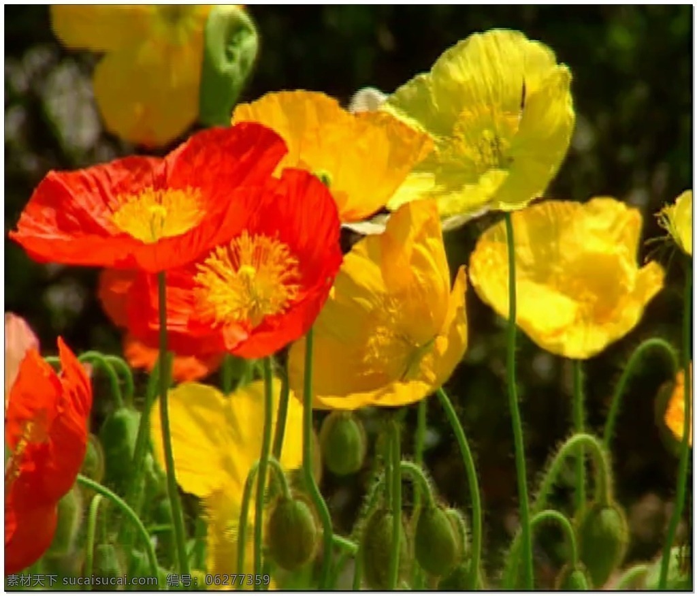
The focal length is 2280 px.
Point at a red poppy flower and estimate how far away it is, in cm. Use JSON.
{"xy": [150, 202], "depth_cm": 69.2}
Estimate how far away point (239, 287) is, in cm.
67.7
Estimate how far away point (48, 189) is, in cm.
69.6
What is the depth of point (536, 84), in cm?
71.8
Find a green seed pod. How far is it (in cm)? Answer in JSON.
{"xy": [602, 540], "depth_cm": 71.9}
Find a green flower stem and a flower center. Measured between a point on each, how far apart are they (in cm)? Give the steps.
Green flower stem: pixel (515, 410), depth ≈ 67.9 cm
Flower center: pixel (247, 280), depth ≈ 67.5 cm
Difference in the image plane ≈ 8.9 cm
Depth difference = 67.9 − 67.5 = 0.4 cm
Total distance = √(difference in the image plane² + depth difference²) = √(8.9² + 0.4²) = 8.9 cm
